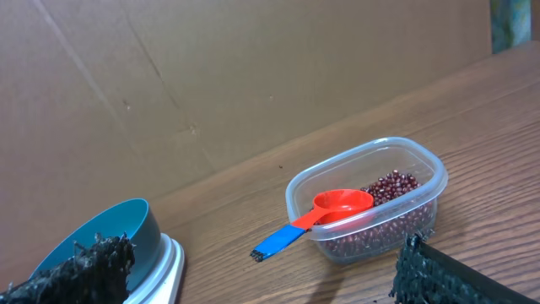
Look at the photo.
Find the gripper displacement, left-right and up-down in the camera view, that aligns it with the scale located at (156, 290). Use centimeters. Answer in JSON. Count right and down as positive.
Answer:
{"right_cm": -14.1, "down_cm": 23.2}
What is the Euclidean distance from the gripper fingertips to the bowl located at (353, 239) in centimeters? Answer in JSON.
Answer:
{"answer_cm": 18.9}
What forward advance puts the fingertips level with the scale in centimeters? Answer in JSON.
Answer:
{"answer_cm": 16.6}
